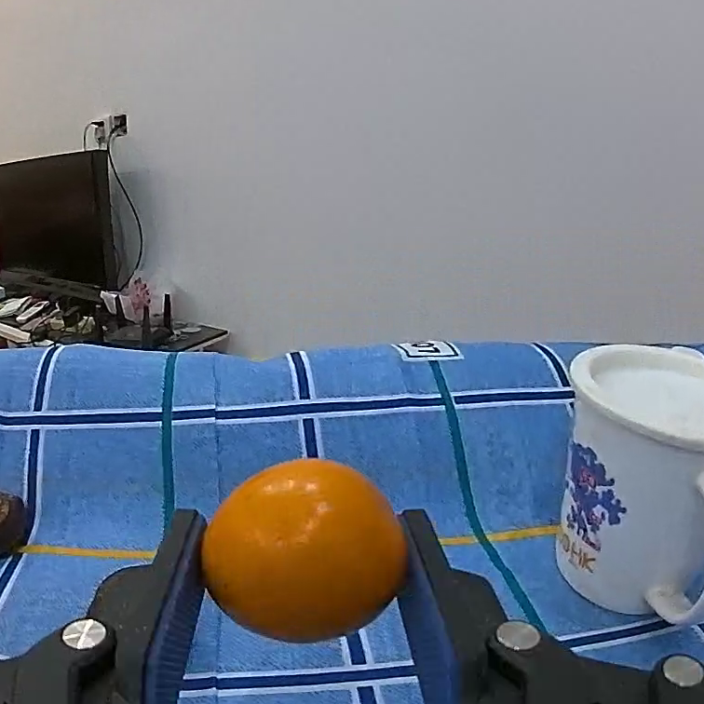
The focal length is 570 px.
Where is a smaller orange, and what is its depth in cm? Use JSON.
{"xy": [301, 549], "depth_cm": 9.4}
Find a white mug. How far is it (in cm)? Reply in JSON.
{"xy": [669, 427], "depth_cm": 17.6}
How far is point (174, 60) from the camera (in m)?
1.473
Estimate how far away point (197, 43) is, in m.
1.407
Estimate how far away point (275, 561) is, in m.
0.094
